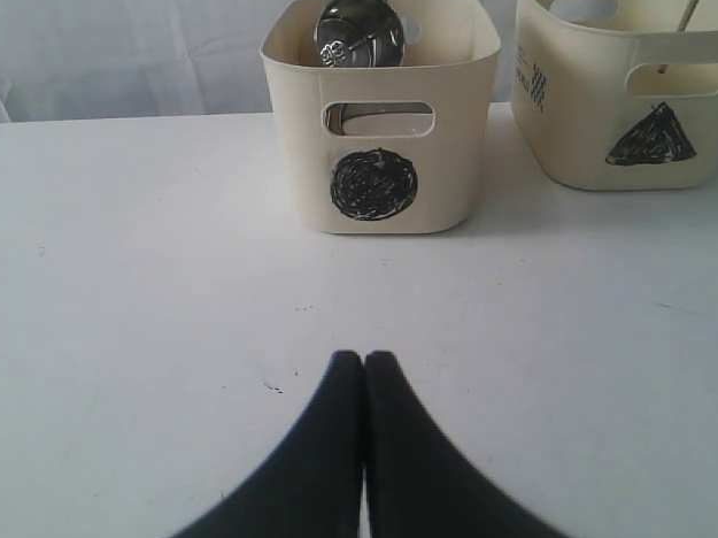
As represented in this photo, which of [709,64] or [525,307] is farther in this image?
[709,64]

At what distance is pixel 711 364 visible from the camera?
13.63 inches

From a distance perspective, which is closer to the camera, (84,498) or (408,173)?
(84,498)

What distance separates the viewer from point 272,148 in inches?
23.94

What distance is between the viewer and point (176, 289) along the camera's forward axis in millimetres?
423

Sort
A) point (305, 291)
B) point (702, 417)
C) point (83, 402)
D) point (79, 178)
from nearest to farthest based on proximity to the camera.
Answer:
point (702, 417), point (83, 402), point (305, 291), point (79, 178)

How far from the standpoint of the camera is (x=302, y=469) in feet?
0.249

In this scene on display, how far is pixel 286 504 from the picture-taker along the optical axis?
2.66 inches

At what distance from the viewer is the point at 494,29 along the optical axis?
1.371ft

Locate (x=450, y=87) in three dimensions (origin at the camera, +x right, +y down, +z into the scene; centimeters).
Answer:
(6.2, -12.2, 37.6)

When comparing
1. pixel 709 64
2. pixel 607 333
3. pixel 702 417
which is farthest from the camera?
pixel 709 64

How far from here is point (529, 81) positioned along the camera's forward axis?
1.813 feet

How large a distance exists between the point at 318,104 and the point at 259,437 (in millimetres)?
220

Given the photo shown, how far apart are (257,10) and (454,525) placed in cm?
72.8

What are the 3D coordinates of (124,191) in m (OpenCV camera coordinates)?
(-0.228, -0.076, 0.550)

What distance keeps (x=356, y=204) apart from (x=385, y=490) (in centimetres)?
37.7

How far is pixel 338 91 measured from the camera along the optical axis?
0.378 metres

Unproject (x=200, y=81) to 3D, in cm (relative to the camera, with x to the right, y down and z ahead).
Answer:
(-21.0, -24.9, 74.0)

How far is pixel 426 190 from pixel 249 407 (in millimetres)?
207

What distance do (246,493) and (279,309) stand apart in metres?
0.332

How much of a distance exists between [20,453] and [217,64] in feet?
1.810

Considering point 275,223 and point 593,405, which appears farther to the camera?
point 275,223

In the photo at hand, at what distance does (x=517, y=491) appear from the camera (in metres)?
0.285
